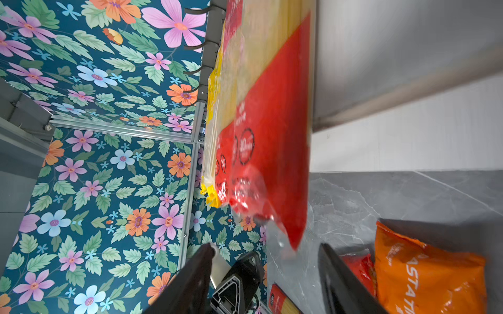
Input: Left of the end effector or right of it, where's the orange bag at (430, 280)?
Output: right
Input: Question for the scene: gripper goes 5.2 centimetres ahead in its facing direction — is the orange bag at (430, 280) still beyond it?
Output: yes
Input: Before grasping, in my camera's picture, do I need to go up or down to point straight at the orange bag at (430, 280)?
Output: down
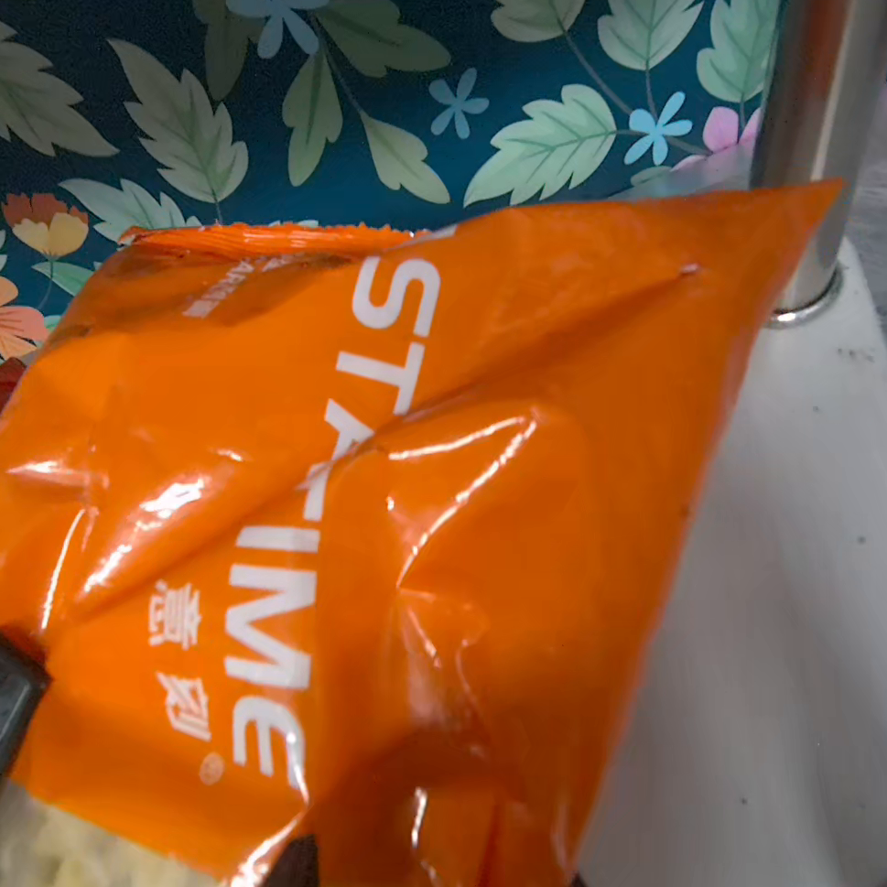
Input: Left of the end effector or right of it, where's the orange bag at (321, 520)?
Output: left
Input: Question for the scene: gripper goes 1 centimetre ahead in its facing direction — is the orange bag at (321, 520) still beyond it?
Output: yes
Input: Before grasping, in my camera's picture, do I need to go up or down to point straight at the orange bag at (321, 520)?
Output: up
